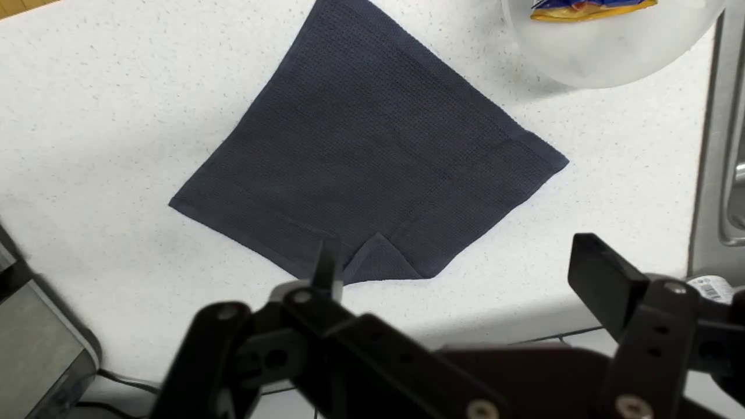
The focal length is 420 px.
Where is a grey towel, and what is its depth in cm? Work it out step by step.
Location: (373, 157)
Edge pixels: (258, 95), (465, 246)
Size in the image = sqrt((465 - 258)**2 + (246 - 95)**2) = 256 px
Physical size ~ 33.1 cm
Depth = focal length * physical size / size in the image = 420 * 33.1 / 256 = 54.3 cm
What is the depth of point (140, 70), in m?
0.464
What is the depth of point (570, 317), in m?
0.663
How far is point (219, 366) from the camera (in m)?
0.088
